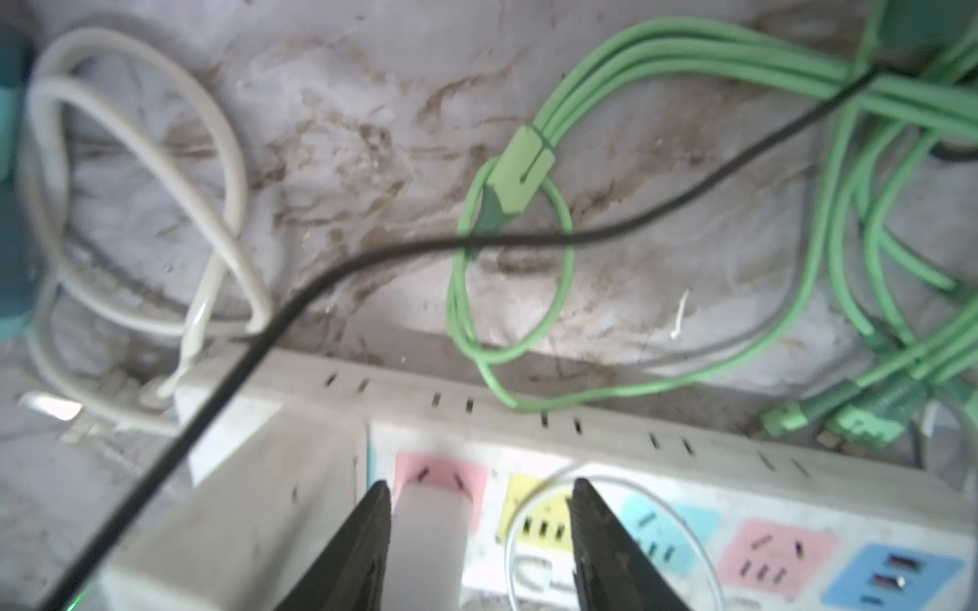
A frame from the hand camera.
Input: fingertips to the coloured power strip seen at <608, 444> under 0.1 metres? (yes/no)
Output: Yes.
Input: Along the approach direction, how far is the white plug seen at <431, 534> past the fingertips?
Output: 0.006 metres.
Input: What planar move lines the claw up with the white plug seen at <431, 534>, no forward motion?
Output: 0.017 metres left and 0.026 metres down.
